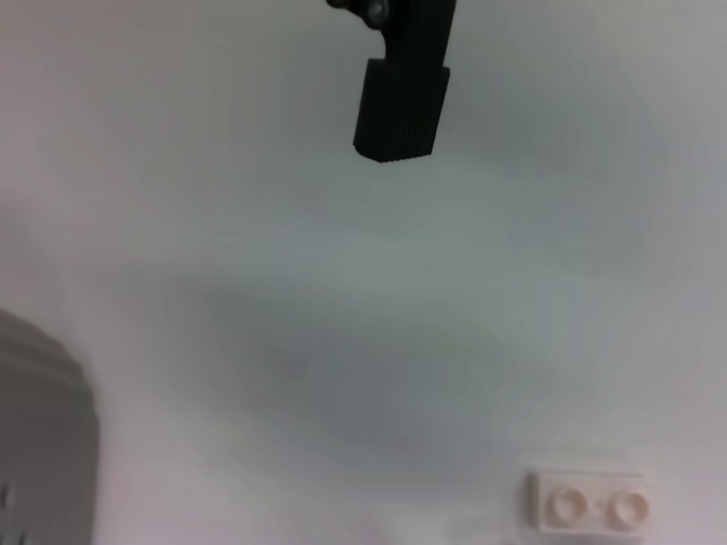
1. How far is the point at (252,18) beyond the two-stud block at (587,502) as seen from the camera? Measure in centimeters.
Approx. 5.1 cm.
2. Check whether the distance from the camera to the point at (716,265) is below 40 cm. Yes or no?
Yes.
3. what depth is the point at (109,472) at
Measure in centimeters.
Approx. 20.6 cm.
